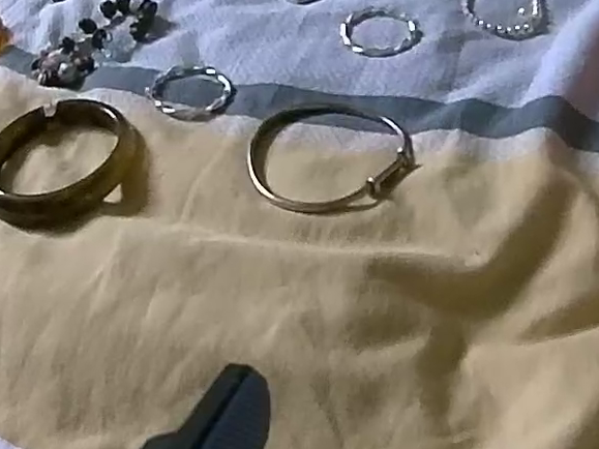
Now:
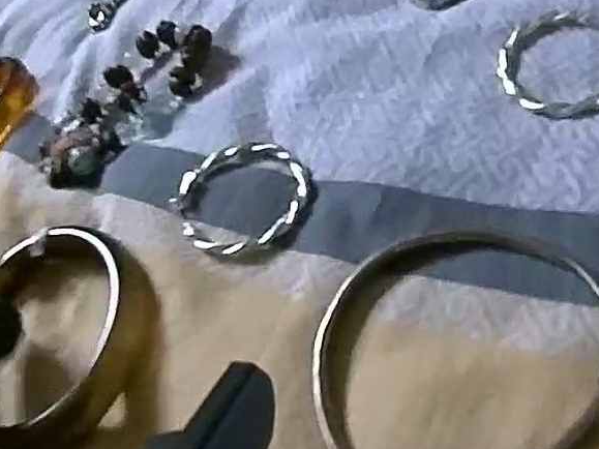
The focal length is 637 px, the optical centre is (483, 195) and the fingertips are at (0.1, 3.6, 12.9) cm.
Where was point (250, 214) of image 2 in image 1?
[197, 98]
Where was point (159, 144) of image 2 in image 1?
[124, 65]
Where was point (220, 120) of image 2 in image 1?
[169, 54]
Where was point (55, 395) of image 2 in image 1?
[69, 187]
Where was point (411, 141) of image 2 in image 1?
[292, 65]
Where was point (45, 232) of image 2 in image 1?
[56, 102]
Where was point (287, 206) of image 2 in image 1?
[219, 95]
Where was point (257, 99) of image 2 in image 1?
[192, 44]
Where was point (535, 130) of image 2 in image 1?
[360, 62]
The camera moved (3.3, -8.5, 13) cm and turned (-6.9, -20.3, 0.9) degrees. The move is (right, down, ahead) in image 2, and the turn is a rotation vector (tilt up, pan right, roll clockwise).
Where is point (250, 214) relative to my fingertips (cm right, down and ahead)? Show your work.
Same point in image 1: (197, 98)
Lens distortion: too large to triangulate
Depth by eye ≈ 16.8 cm
Right of the camera ≈ -6.4 cm
Down from the camera ≈ 0.5 cm
Offset = (right, down, depth) - fingertips = (-6.4, 0.5, 16.8) - (0.1, 3.6, 12.9) = (-6.5, -3.1, 3.9) cm
Between the fingers? no
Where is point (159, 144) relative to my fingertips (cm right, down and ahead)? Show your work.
Same point in image 1: (124, 65)
Lens distortion: too large to triangulate
Depth by eye ≈ 19.1 cm
Right of the camera ≈ -10.7 cm
Down from the camera ≈ -1.7 cm
Offset = (right, down, depth) - fingertips = (-10.7, -1.7, 19.1) - (0.1, 3.6, 12.9) = (-10.8, -5.3, 6.2) cm
Between the fingers? no
